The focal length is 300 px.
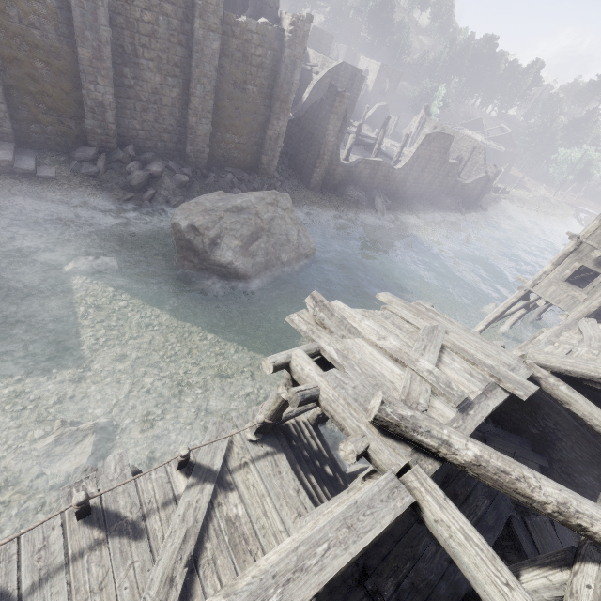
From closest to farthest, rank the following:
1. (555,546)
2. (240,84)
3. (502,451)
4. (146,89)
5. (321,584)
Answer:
(321,584) < (555,546) < (502,451) < (146,89) < (240,84)

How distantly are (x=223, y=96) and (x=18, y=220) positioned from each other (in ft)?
40.7

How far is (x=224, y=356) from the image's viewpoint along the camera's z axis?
11.4 metres

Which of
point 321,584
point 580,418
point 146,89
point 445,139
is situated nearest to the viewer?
point 321,584

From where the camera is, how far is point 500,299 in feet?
78.8

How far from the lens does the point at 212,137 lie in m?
18.9

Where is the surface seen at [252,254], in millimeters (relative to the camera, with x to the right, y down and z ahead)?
(-2278, -2190, 14156)

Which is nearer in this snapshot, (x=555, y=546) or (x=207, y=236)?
(x=555, y=546)

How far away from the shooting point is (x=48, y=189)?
1420cm

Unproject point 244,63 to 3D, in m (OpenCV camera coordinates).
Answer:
(-3.17, -13.45, 17.05)

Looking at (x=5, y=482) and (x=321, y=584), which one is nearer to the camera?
(x=321, y=584)

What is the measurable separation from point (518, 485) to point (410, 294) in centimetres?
1722

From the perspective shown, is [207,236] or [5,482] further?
[207,236]

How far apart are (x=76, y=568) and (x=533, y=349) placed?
30.1ft

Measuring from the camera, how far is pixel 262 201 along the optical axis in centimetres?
1548

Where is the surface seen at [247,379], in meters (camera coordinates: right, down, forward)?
(-1.92, 2.87, 10.88)

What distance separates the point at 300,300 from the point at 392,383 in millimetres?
10813

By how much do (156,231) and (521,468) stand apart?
54.5 feet

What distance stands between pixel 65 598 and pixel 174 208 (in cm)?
1641

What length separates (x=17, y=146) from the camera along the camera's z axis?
1486cm

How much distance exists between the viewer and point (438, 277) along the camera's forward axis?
2358 centimetres

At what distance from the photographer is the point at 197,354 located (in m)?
11.0

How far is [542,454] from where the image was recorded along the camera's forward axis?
11039 millimetres
